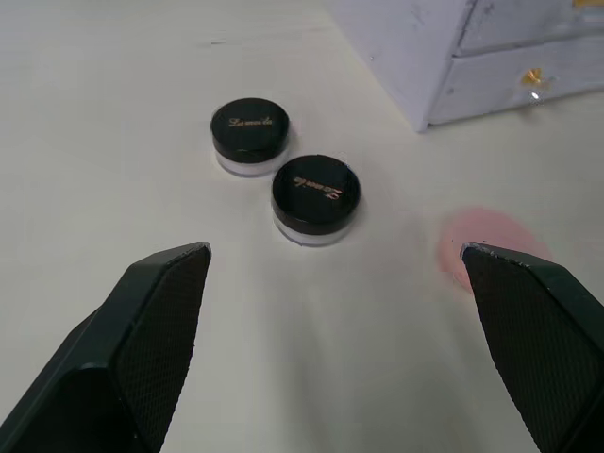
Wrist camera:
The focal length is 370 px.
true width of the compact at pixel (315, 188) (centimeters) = 5
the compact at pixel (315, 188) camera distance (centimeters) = 23
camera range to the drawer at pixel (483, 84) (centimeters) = 27
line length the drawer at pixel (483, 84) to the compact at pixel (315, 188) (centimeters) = 15
